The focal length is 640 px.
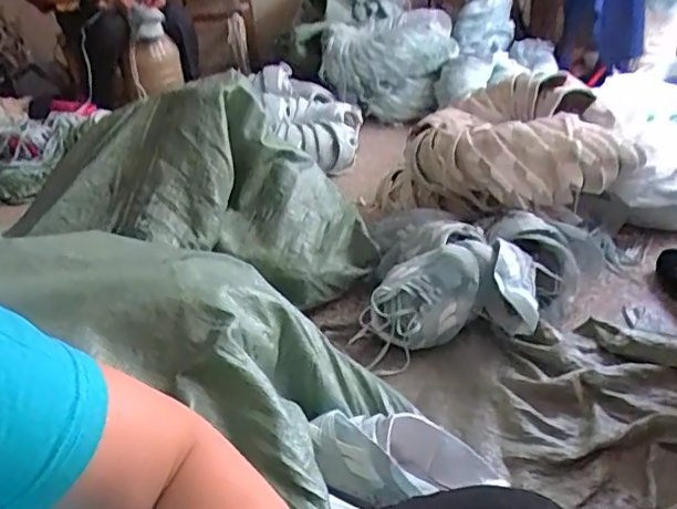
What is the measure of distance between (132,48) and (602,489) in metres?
1.957

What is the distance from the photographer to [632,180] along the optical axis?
55.26 inches

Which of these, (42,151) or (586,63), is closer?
(42,151)

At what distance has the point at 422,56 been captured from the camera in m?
2.331

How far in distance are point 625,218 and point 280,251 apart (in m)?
0.809

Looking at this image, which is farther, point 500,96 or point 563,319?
point 500,96

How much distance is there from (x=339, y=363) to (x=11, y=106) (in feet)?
6.132

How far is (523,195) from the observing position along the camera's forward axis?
4.431ft

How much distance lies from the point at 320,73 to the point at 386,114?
1.112ft

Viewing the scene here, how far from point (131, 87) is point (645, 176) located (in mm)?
1697

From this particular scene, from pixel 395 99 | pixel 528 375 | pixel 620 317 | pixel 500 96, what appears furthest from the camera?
pixel 395 99

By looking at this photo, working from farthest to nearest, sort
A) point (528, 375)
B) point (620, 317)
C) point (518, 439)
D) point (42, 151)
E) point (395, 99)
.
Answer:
point (395, 99) → point (42, 151) → point (620, 317) → point (528, 375) → point (518, 439)

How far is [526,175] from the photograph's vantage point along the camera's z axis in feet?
4.368

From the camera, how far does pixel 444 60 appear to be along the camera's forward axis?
7.580ft

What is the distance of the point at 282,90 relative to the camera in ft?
7.116

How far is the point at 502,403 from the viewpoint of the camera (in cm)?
104.9

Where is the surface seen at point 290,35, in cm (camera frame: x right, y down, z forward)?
(-19.3, -87.8, 257.3)

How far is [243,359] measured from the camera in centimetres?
78.3

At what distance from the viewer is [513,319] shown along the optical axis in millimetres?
1182

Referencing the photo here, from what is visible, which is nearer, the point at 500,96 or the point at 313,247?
the point at 313,247

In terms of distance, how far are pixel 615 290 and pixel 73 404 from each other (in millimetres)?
1234

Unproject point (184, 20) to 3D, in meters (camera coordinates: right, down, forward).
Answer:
(-0.557, -0.844, 2.309)

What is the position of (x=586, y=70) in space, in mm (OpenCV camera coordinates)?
(920, -682, 2370)
